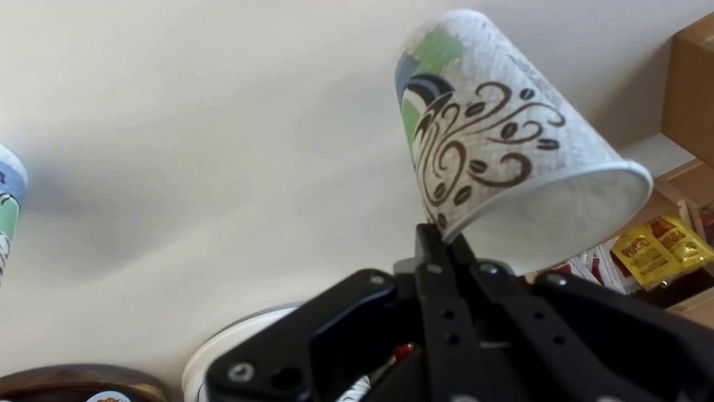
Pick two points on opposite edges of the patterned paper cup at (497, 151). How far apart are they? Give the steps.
Physical size ~ 6.4 cm
Edge pixels: (431, 221), (556, 90)
Apparent size = sqrt((556 - 431)**2 + (221 - 90)**2) = 181 px
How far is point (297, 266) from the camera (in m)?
0.38
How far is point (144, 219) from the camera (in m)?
0.30
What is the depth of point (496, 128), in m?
0.14
